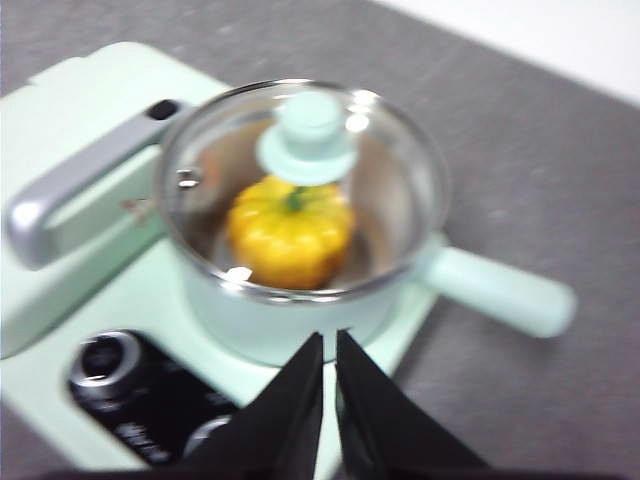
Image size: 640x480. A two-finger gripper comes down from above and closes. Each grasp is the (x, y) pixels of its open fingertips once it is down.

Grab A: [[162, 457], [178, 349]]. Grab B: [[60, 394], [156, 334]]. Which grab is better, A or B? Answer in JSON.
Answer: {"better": "B", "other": "misses"}

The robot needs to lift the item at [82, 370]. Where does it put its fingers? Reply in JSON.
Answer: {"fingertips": [[95, 426], [119, 318]]}

